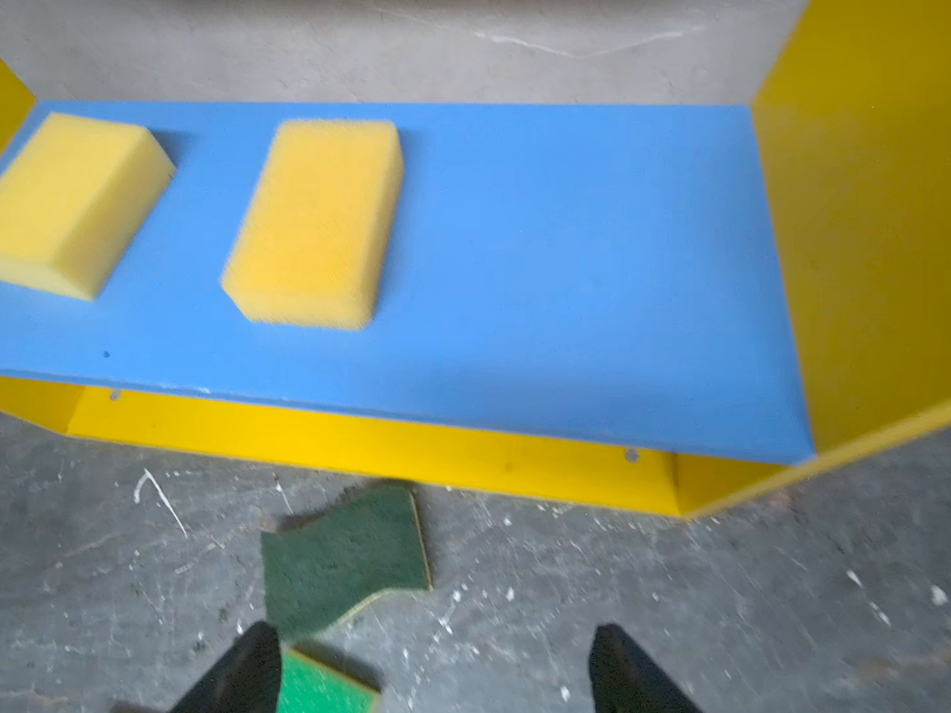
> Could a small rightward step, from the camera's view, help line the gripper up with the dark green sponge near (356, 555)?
no
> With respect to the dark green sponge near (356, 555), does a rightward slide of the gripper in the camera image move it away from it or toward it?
away from it
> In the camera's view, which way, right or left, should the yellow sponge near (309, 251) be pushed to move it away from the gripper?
left
